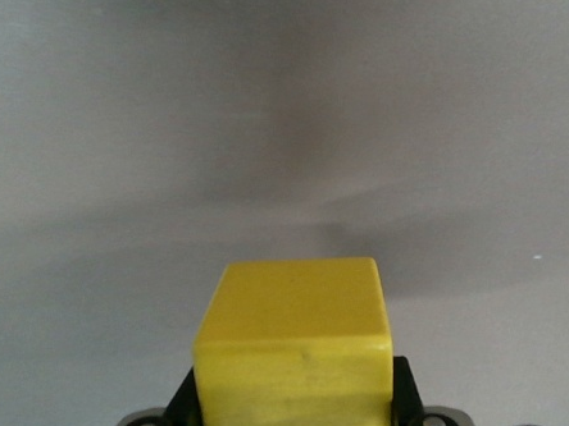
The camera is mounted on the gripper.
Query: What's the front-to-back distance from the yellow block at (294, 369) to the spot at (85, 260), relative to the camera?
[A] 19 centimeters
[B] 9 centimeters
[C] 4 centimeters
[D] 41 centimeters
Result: [B]
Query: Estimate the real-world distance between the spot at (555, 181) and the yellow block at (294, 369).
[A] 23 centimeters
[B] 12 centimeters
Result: [B]
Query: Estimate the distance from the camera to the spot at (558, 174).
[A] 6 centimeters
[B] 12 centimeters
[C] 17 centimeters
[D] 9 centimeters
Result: [C]
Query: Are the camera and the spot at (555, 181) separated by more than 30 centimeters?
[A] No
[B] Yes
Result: [A]
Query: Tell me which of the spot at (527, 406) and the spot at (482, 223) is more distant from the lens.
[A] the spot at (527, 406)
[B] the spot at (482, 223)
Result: [A]
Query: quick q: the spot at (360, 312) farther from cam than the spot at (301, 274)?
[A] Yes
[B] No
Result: [B]
